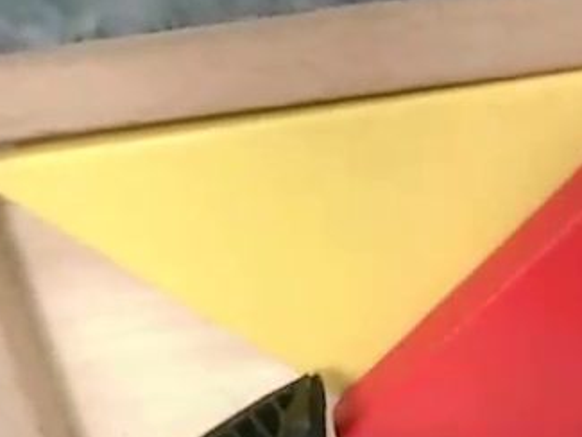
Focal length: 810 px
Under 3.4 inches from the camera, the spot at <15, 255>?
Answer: No
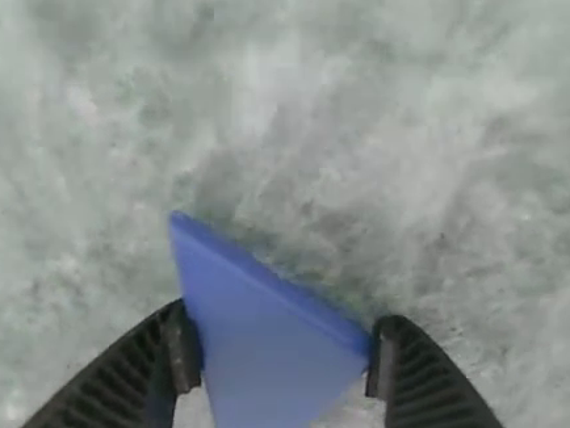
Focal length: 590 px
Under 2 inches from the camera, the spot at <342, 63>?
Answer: No
